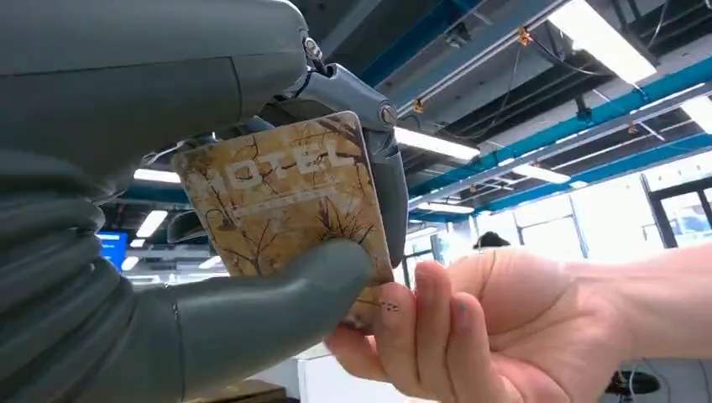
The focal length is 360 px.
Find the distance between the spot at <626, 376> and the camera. about 1.75m
